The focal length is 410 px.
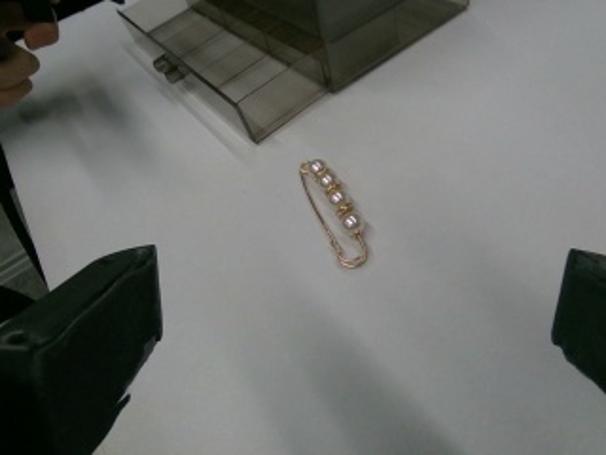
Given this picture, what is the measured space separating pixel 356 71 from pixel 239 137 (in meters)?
0.090

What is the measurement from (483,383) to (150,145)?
0.253 metres

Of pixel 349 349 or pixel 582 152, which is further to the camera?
pixel 582 152

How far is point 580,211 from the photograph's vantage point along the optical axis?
17.8 centimetres

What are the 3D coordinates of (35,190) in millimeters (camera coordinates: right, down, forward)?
(-189, -26, 292)

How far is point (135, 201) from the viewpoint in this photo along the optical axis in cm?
25.8

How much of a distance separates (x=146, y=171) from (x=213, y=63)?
0.391 ft

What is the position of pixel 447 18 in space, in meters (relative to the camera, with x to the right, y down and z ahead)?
(0.105, -0.151, 0.293)

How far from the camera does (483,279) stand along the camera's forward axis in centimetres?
17.1

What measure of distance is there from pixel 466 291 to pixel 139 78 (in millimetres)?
317

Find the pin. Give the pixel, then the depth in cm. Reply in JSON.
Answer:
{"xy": [336, 209], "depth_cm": 20.9}

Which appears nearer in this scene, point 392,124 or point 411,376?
point 411,376

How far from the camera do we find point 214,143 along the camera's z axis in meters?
0.274

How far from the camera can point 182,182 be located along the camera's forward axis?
0.844ft

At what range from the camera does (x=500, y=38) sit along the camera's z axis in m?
0.266

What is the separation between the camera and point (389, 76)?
0.271m

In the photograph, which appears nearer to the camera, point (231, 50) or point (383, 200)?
point (383, 200)

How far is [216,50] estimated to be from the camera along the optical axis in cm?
34.7
